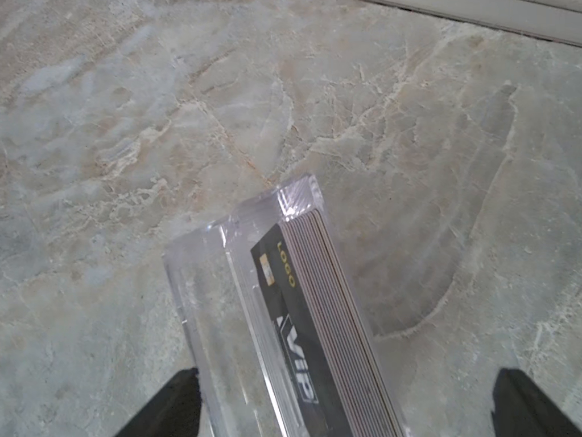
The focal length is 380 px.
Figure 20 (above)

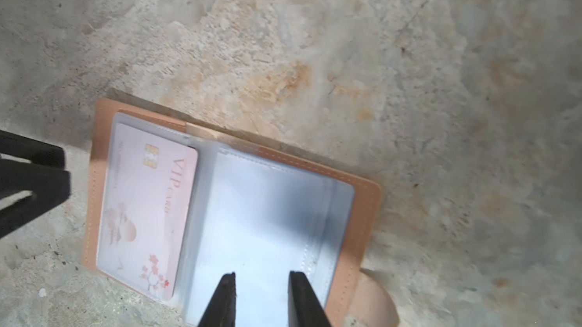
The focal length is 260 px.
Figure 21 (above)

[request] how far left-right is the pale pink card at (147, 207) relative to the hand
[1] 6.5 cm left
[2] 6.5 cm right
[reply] 1
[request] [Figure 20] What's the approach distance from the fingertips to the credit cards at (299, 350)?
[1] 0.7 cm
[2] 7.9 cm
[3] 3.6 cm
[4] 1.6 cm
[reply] 3
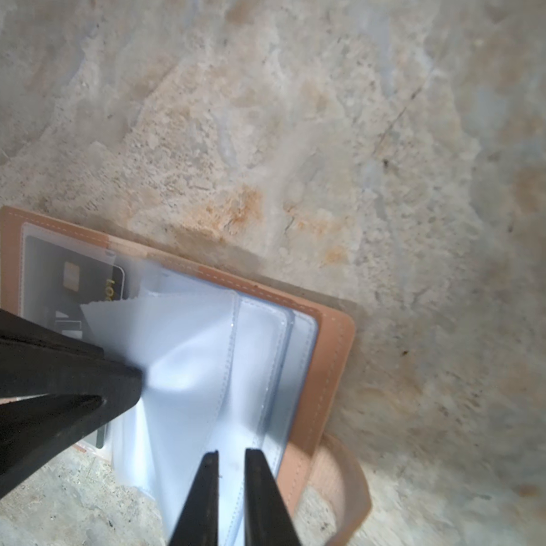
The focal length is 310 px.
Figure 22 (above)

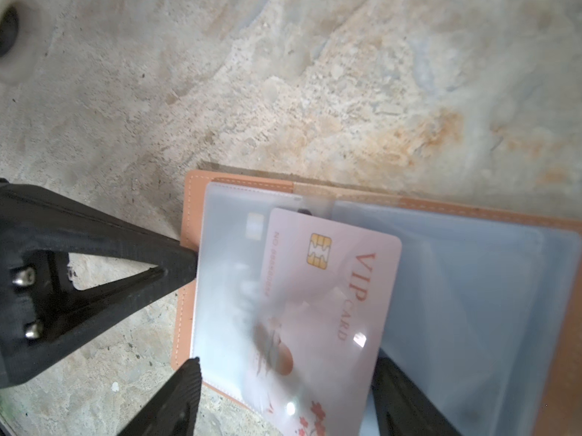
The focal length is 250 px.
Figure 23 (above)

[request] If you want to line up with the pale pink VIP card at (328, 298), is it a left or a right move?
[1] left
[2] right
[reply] 2
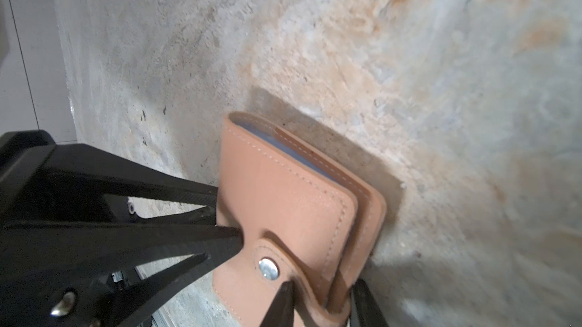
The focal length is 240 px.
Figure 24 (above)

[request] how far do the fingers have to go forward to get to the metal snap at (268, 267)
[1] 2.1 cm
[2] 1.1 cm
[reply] 2
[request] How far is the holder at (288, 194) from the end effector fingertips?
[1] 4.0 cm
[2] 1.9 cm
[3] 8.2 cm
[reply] 1
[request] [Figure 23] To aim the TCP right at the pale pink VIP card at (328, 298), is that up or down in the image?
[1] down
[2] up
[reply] 2
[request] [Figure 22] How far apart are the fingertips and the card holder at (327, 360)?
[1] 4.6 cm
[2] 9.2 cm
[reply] 1
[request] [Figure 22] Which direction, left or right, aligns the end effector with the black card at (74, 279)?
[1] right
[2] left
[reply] 2
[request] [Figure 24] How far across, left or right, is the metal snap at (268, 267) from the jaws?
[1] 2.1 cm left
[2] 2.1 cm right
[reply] 1
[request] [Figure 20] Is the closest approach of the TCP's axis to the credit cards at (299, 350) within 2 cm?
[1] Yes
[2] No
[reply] 2
